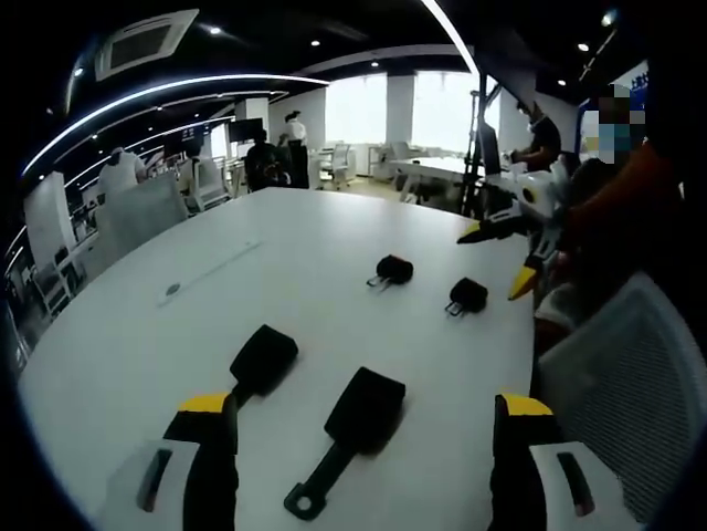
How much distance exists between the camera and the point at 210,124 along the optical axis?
414.5 cm

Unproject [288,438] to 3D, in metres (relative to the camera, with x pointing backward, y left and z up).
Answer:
(-0.174, 0.069, -0.144)

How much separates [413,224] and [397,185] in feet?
6.081

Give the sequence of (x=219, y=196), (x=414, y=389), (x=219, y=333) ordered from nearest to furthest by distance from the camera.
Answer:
(x=414, y=389), (x=219, y=333), (x=219, y=196)

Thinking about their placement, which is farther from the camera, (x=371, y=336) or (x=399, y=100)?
(x=399, y=100)

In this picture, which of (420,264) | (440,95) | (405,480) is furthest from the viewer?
(440,95)

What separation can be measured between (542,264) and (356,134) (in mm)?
4988

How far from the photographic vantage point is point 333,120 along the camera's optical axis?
13.792ft

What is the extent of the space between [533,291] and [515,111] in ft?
13.521

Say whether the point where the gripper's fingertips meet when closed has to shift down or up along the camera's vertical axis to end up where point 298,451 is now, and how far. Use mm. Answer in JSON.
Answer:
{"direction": "down", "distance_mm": 93}

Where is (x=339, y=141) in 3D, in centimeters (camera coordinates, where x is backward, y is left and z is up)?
(-438.2, 51.8, 307.4)

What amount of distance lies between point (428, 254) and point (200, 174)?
261.2 cm

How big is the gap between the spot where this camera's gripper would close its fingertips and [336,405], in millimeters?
91

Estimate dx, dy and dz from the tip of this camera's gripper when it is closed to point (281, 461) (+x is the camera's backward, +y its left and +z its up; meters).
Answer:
(-0.039, 0.077, -0.101)

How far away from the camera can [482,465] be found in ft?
0.473

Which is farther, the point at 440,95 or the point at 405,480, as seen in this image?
the point at 440,95

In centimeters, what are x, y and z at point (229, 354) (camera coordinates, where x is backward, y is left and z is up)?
(-25.0, 16.9, -9.0)

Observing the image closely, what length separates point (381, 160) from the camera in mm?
4067

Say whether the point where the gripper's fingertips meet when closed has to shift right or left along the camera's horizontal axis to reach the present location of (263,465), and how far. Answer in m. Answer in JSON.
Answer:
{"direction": "left", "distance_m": 0.094}

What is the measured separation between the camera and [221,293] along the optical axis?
349 mm

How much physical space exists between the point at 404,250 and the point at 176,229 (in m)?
0.834

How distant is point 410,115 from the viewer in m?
3.499

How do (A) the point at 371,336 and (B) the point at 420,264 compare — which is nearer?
(A) the point at 371,336

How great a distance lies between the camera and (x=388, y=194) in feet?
11.417

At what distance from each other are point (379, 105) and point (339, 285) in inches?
189.04

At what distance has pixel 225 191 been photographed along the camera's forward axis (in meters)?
2.205

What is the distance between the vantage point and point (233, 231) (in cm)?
57.5
